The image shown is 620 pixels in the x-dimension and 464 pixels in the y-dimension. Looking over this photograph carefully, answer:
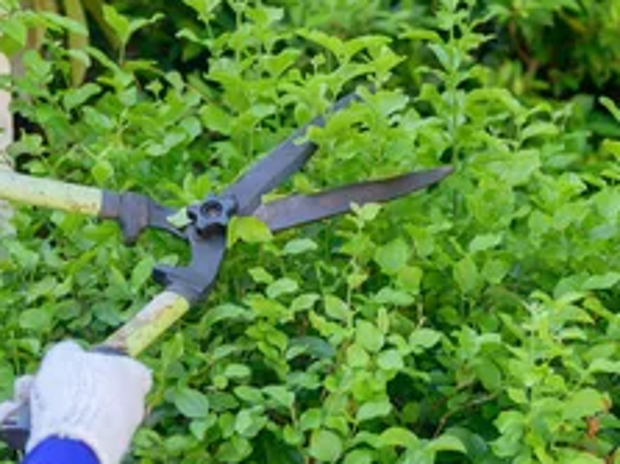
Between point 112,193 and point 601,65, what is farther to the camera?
point 601,65

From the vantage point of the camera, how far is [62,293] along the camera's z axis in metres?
2.37

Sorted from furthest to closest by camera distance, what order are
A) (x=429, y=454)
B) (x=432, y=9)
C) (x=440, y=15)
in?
(x=432, y=9) > (x=440, y=15) > (x=429, y=454)

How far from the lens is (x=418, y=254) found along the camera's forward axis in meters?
2.39

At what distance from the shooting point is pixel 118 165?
2514mm

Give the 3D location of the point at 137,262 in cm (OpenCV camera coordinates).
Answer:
(-20, 4, 239)

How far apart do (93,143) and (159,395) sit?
0.47m

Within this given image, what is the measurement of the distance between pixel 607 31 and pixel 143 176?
1506 millimetres

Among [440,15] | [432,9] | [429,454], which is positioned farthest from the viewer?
[432,9]

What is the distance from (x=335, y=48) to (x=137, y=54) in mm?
1514

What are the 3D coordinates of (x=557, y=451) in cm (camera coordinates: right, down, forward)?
(26, 23, 216)

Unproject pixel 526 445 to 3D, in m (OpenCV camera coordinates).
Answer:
(0.23, 0.23, 2.16)

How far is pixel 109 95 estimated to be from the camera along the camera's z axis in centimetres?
265

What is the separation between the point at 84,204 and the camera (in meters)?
2.27

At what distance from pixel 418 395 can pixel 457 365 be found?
13 centimetres

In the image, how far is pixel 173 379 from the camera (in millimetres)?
2286

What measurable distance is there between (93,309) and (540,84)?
1.53 metres

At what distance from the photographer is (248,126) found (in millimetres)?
2459

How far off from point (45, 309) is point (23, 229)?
0.64 feet

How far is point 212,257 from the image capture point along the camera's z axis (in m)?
2.24

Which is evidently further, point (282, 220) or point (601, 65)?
point (601, 65)

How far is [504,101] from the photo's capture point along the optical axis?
2541mm

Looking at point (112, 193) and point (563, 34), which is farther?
point (563, 34)
